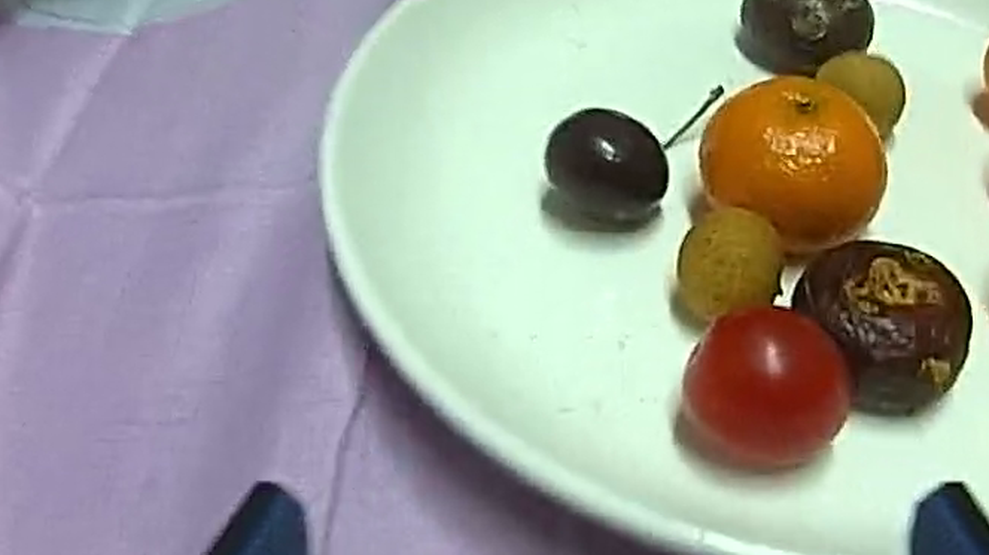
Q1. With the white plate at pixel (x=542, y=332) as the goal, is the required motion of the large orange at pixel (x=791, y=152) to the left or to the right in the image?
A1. Left

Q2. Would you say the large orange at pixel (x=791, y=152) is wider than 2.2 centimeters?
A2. Yes

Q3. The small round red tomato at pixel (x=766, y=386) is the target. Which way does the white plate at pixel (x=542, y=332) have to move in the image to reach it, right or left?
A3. Right

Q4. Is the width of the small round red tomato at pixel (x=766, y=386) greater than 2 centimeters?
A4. Yes

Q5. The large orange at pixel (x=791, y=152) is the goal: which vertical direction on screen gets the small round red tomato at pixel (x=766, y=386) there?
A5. Up

